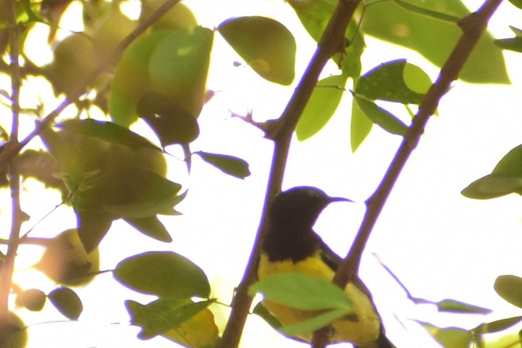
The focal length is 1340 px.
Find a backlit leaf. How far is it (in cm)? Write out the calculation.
Position in the image: (162, 275)
Opposite edges: (115, 267), (208, 283)
Size in the image = sqrt((208 - 115)^2 + (283 - 267)^2) = 94 px
Real size ≈ 3.0 cm
Distance = focal length * real size / size in the image = 1340 * 3.0 / 94 = 42.8 cm
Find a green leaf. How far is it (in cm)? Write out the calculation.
Position in the image: (432, 33)
Opposite edges: (367, 2), (506, 72)
Size in the image = sqrt((506 - 367)^2 + (72 - 2)^2) = 156 px
Real size ≈ 5.7 cm
Distance = focal length * real size / size in the image = 1340 * 5.7 / 156 = 49.0 cm
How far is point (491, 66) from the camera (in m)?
0.462
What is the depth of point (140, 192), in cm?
42.5
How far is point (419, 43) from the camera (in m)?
0.489
